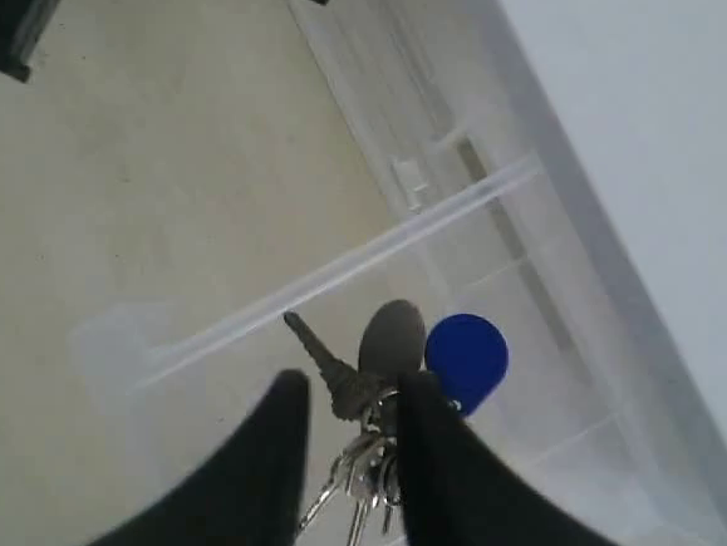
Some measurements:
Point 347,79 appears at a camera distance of 394 mm.
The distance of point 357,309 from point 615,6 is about 252 mm.
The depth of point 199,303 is 366 mm.
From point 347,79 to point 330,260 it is 117 mm.
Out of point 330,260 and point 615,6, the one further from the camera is point 330,260.
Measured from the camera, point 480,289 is 397 mm away.
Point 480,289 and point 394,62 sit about 157 mm from each other.
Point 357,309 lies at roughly 383 mm from the camera.
